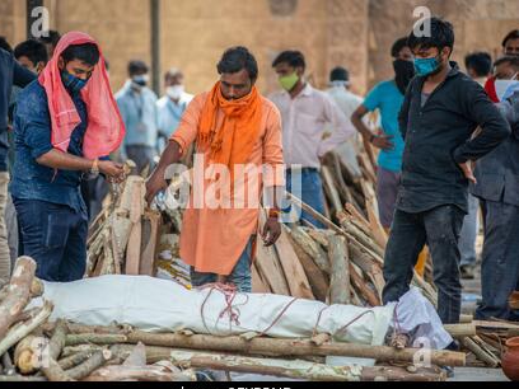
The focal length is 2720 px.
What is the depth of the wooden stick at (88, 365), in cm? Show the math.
Opposite edges: (69, 377), (110, 351)
Physical size ≈ 25.4 cm
Size in the image = √((110 - 69)² + (377 - 351)²) = 49 px
Depth = focal length · physical size / size in the image = 2720 · 25.4 / 49 = 1410.0 cm
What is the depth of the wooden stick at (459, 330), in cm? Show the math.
Opposite edges: (445, 328), (476, 326)
Physical size ≈ 18.9 cm
Size in the image = √((476 - 445)² + (328 - 326)²) = 31 px
Depth = focal length · physical size / size in the image = 2720 · 18.9 / 31 = 1658.3 cm
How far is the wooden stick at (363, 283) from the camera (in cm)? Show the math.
Opposite edges: (349, 269), (380, 304)
Physical size ≈ 33.4 cm
Size in the image = √((380 - 349)² + (304 - 269)²) = 47 px
Depth = focal length · physical size / size in the image = 2720 · 33.4 / 47 = 1932.9 cm
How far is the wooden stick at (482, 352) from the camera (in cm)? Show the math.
Opposite edges: (461, 338), (497, 366)
Physical size ≈ 29.1 cm
Size in the image = √((497 - 461)² + (366 - 338)²) = 46 px
Depth = focal length · physical size / size in the image = 2720 · 29.1 / 46 = 1720.7 cm
